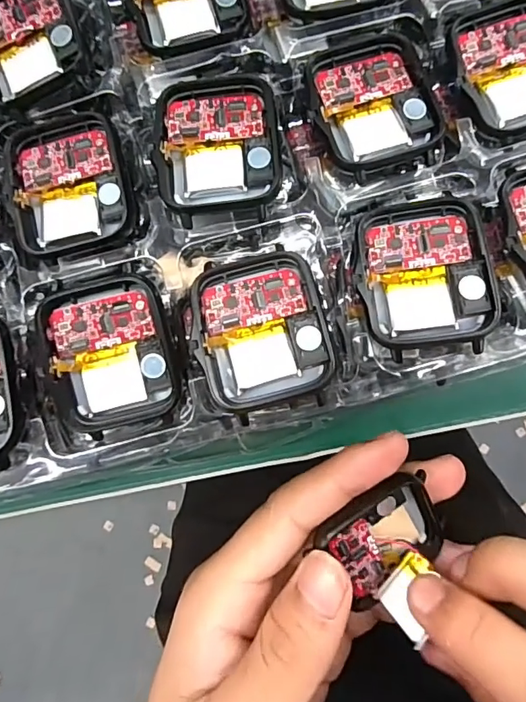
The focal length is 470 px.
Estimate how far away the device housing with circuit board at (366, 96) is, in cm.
15.2
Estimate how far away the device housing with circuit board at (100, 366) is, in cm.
14.4
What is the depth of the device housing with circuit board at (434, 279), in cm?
13.9
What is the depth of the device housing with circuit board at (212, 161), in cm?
14.9
